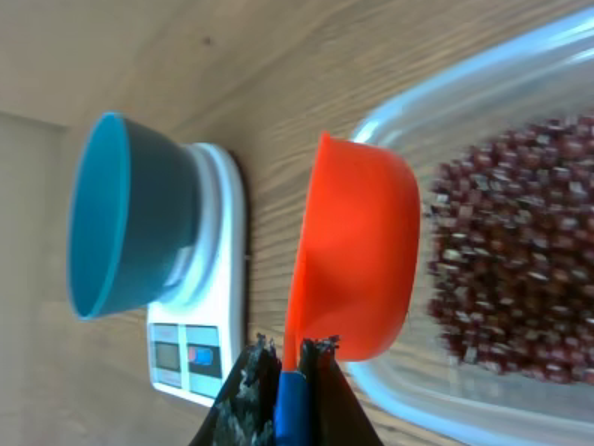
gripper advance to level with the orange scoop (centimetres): 2.4
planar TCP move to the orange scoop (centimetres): right 1.2 / up 0.8
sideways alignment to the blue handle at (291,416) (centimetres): left 0.1
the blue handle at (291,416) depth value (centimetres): 6.8
